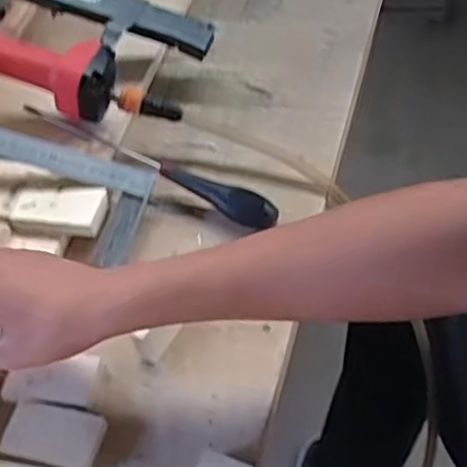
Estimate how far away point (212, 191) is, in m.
0.669
